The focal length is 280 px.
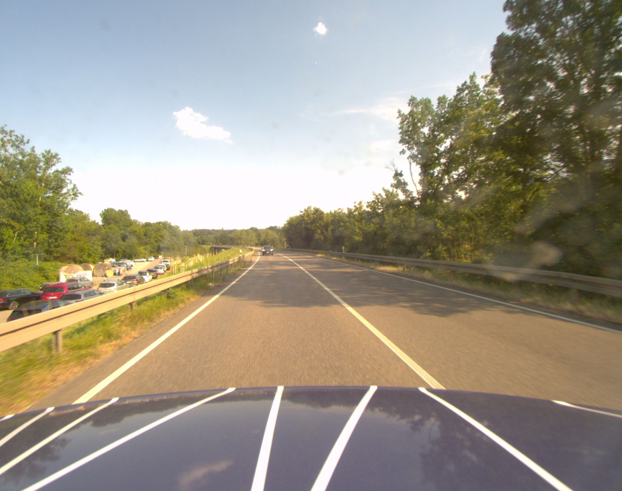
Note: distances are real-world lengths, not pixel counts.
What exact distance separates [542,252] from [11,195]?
2032 inches

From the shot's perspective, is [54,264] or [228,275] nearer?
[228,275]

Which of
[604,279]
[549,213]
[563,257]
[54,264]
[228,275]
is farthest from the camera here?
[54,264]

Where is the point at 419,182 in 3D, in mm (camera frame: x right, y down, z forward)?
(7102, -4203, 19566)

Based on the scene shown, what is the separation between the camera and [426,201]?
64.9 feet

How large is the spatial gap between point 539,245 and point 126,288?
98.2 ft

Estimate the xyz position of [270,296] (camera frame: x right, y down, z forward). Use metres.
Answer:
(-1.36, 1.66, 8.86)

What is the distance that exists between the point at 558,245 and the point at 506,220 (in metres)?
1.81

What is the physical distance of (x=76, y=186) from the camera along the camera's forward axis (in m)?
40.9

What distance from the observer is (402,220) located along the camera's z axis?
25058mm

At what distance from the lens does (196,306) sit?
7590 mm

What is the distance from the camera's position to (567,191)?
9.13 meters

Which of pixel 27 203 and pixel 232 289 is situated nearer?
pixel 232 289

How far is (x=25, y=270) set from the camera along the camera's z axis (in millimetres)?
27287

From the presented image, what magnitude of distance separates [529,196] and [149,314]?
1438cm

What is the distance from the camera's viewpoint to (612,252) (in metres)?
7.57

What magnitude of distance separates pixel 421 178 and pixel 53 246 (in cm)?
5056

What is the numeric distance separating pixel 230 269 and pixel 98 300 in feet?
35.2

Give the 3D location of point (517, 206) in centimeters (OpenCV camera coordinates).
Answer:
(750, -142, 1114)

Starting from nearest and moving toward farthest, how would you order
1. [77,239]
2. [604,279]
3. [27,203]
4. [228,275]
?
[604,279]
[228,275]
[27,203]
[77,239]

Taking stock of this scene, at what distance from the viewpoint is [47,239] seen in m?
36.7

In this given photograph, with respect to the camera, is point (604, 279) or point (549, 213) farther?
point (549, 213)

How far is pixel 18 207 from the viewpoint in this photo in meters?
30.9
